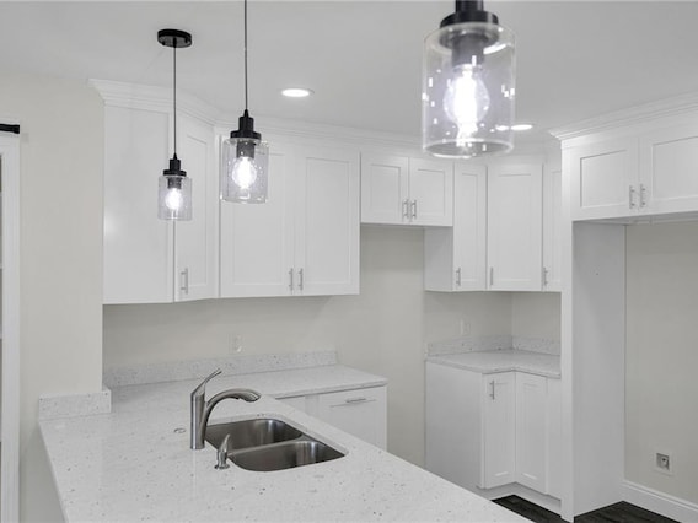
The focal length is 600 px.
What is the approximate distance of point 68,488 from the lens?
192 centimetres

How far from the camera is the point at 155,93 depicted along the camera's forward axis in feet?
9.70

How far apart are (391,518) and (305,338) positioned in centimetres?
253

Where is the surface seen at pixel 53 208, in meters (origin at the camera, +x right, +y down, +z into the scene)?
(-1.36, -0.25, 2.79)

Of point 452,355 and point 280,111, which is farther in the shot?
point 452,355

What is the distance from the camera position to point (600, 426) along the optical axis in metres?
4.00

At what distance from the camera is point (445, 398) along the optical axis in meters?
4.42

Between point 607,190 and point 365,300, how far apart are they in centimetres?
179

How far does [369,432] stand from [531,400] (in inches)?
45.9

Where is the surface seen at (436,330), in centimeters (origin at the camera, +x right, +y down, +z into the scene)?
(69, 54, 471)

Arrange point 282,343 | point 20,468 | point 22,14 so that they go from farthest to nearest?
point 282,343
point 20,468
point 22,14

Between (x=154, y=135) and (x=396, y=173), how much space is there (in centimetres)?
172

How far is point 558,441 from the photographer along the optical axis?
12.8 ft

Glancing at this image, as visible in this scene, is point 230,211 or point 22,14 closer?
point 22,14

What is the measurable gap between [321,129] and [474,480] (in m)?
2.59

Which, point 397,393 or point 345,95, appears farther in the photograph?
point 397,393

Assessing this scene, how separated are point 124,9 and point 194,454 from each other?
1601 mm

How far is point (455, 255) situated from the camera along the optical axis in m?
4.37

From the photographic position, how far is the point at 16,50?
2478 mm

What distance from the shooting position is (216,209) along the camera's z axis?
3.46m

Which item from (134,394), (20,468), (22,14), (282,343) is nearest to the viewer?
(22,14)

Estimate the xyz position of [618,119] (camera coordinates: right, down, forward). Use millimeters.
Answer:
(1548, -814, 3442)

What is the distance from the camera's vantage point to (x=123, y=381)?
350 centimetres
